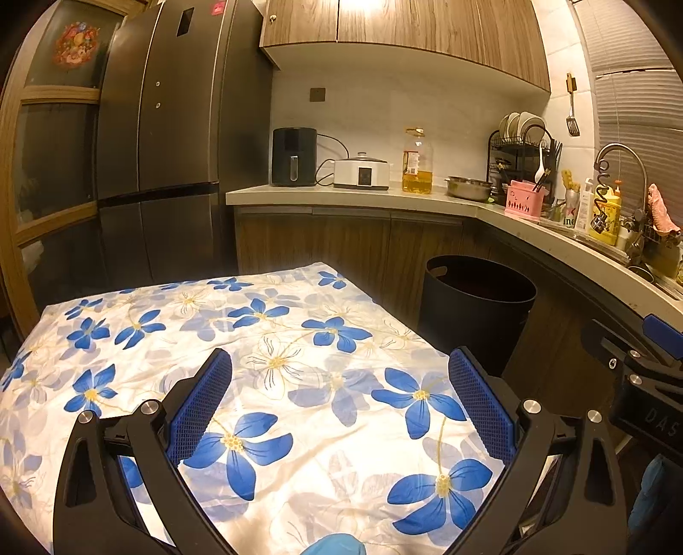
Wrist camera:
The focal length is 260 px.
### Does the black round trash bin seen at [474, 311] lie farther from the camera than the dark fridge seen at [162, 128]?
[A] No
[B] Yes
[A] No

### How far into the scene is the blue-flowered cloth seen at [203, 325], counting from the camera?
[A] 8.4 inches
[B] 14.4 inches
[B] 14.4 inches

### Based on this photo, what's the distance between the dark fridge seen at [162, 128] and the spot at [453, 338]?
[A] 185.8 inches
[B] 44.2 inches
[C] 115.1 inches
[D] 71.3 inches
[B] 44.2 inches

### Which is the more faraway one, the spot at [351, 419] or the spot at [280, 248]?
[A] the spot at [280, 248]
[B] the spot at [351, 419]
[A] the spot at [280, 248]

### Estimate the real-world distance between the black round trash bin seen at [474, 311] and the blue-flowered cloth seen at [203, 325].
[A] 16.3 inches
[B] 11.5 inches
[A] 16.3 inches

